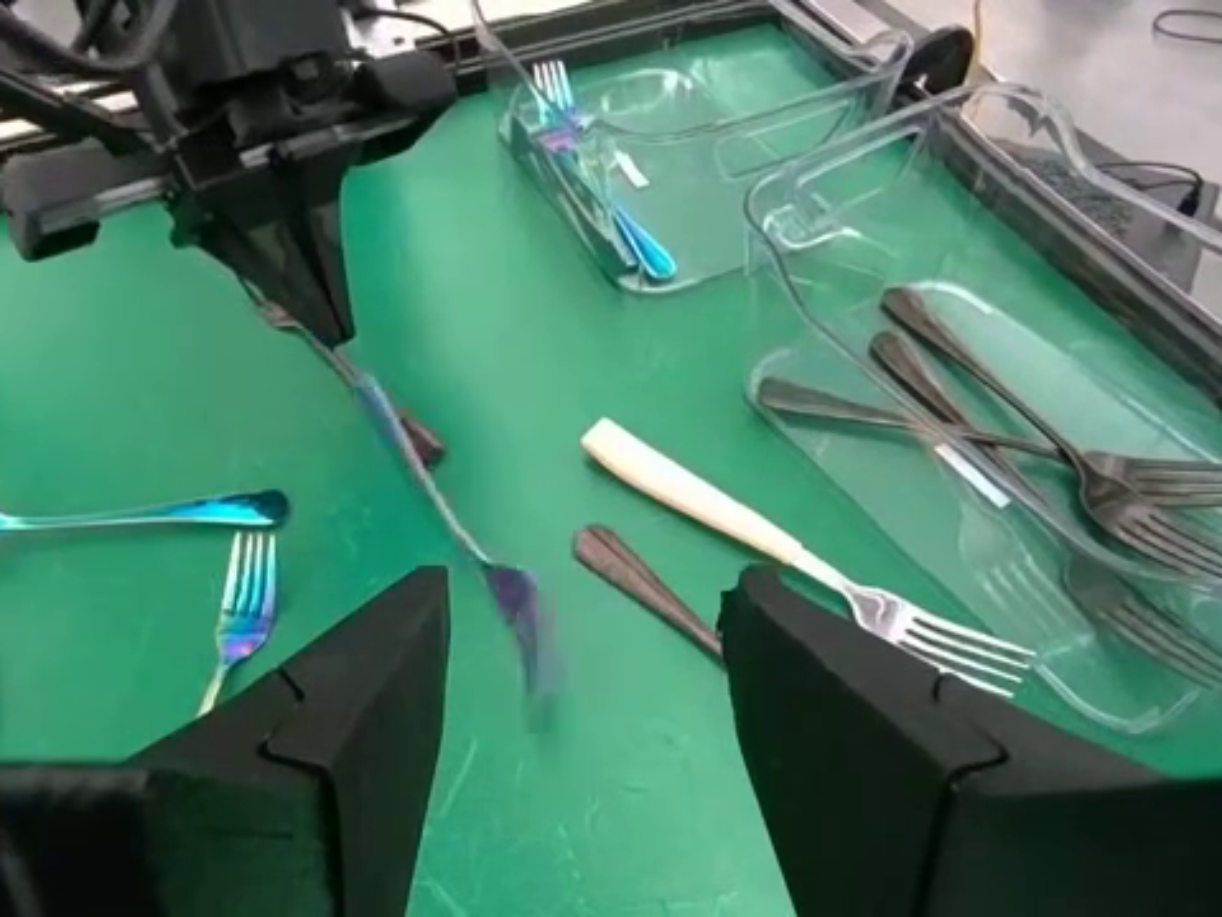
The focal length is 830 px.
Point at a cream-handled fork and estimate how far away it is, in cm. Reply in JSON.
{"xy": [640, 469], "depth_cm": 38.4}
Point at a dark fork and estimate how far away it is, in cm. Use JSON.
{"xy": [1121, 510], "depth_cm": 34.6}
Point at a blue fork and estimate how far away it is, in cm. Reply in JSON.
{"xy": [556, 98], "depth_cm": 59.2}
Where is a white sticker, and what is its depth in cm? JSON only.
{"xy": [950, 457], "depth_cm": 37.8}
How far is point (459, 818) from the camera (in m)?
0.305
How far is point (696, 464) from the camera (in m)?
0.396
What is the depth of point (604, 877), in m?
0.288
